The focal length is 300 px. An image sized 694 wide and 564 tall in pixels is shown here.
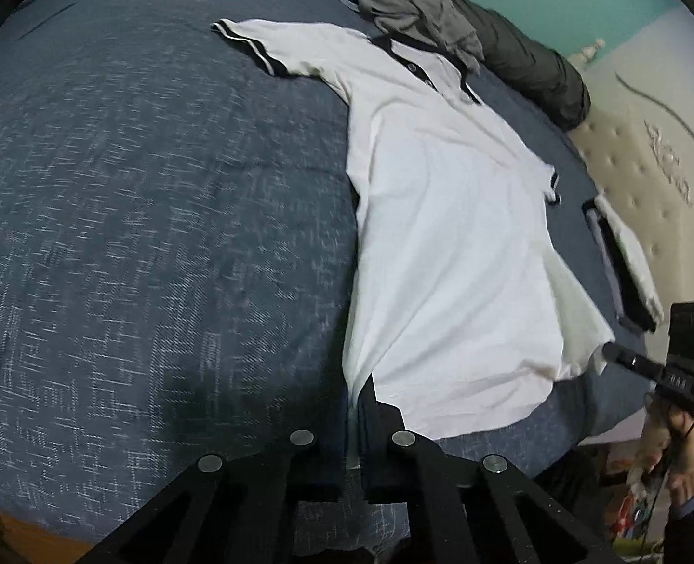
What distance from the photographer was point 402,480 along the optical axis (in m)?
0.064

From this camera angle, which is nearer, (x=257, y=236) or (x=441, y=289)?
(x=257, y=236)

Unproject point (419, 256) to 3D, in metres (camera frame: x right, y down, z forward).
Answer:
(0.058, -0.020, 0.232)

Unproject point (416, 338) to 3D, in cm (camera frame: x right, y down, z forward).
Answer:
(4.7, 3.8, 19.6)

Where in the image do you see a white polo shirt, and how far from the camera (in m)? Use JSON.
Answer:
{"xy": [445, 211], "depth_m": 0.282}

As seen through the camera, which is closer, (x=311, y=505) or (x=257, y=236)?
(x=311, y=505)

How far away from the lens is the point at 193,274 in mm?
160

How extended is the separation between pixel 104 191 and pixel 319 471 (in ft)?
0.685

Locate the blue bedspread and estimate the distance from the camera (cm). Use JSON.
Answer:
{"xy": [155, 211], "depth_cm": 16.0}

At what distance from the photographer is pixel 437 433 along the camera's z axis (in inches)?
7.36

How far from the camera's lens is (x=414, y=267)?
0.223 meters

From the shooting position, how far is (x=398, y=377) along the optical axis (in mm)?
180

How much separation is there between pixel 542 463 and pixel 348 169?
0.379 meters

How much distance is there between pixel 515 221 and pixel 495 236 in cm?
8.5

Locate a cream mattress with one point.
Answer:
(661, 163)

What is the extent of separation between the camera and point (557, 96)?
0.794 meters

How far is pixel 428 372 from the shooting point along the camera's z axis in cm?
19.0

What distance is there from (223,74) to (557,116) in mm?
1309

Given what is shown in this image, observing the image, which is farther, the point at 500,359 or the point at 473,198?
the point at 473,198

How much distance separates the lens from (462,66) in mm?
511
